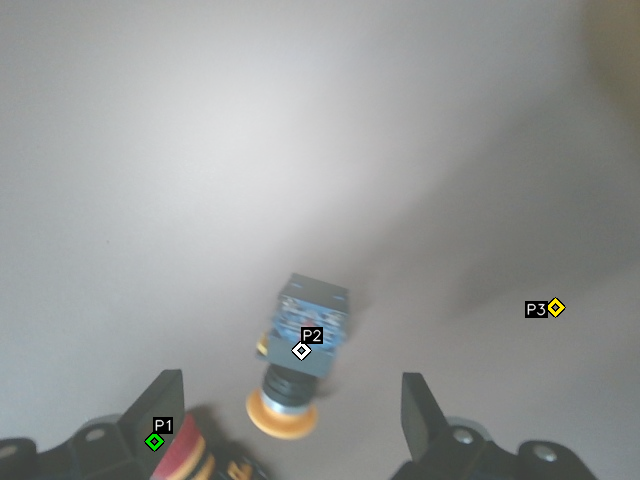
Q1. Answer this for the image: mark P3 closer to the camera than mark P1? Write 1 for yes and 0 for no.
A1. 0

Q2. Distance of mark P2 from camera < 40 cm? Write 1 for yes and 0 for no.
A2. 1

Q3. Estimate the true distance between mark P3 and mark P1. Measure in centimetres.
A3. 19.3

